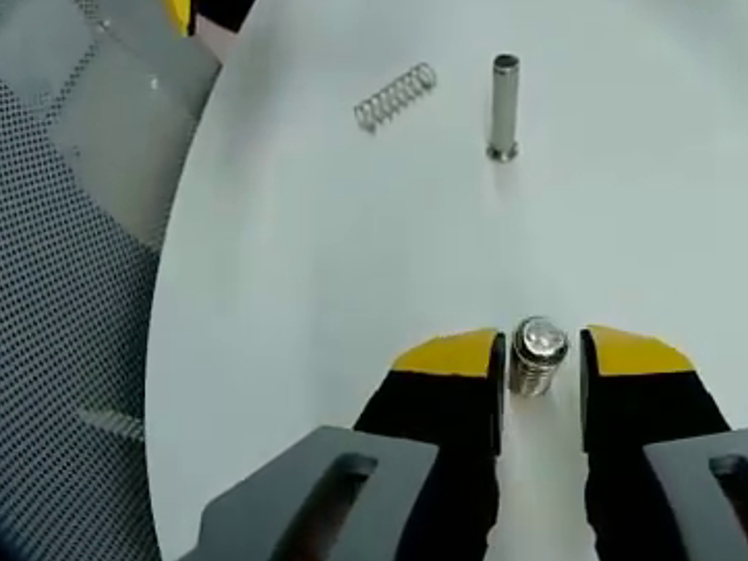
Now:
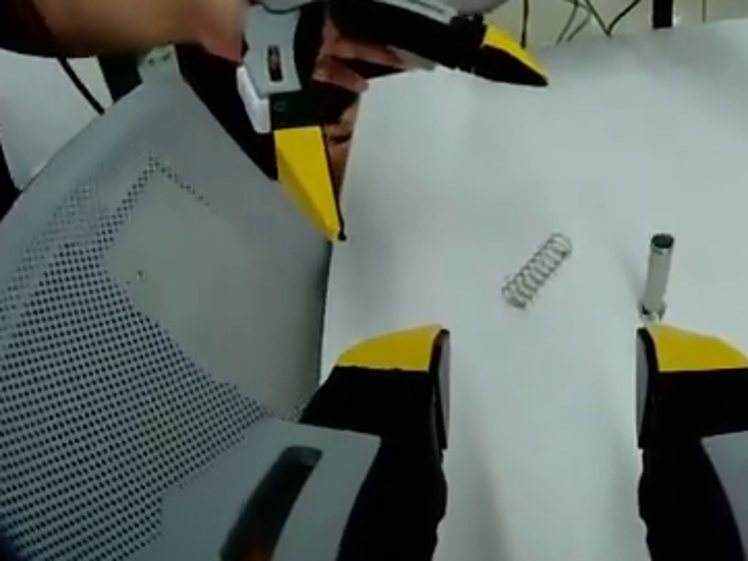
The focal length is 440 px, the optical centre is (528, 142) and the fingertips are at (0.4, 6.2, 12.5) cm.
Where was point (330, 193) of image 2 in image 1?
out of view
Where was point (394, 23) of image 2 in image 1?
out of view
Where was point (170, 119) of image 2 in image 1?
out of view
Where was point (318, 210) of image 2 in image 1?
[174, 4]
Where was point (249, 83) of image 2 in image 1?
out of view
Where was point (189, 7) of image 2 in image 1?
out of view
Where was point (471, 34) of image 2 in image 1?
out of view
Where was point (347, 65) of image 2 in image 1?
out of view
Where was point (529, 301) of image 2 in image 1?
[379, 124]
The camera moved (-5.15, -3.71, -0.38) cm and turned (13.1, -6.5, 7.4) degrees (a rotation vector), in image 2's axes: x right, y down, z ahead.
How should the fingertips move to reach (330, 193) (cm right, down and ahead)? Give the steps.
In image 1: out of view, so can't triangulate
Depth ≈ 15.3 cm
Right of the camera ≈ -7.5 cm
Down from the camera ≈ 1.9 cm
Offset = (right, down, depth) - fingertips = (-7.5, 1.9, 15.3) - (0.4, 6.2, 12.5) = (-7.9, -4.3, 2.8) cm
Between the fingers? no
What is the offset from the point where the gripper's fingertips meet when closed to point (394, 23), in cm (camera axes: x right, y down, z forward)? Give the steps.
In image 1: out of view, so can't triangulate
Depth ≈ 24.4 cm
Right of the camera ≈ -7.9 cm
Down from the camera ≈ -7.0 cm
Offset = (right, down, depth) - fingertips = (-7.9, -7.0, 24.4) - (0.4, 6.2, 12.5) = (-8.3, -13.2, 11.9) cm
Between the fingers? no
